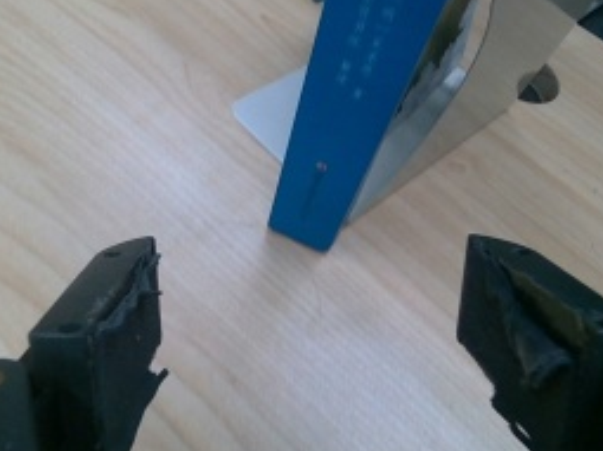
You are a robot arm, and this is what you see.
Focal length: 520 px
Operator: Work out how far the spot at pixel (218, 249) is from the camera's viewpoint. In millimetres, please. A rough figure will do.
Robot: The spot at pixel (218, 249) sits about 207 millimeters away.
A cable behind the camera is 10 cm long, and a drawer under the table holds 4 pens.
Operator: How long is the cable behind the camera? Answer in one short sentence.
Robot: The cable is 10 cm long.
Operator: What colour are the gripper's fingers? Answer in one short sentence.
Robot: The gripper's fingers are black.
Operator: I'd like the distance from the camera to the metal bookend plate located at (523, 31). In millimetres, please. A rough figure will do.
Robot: The depth is 216 millimeters.
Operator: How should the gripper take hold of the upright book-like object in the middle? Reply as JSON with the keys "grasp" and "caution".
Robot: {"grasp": "close the fingers on its two broad sides, near the spine", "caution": "squeeze gently and avoid knocking the metal support beside it"}
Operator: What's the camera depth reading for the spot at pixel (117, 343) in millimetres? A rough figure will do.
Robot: The spot at pixel (117, 343) sits about 75 millimeters away.
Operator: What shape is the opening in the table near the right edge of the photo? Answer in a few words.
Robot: Round, like a circle.
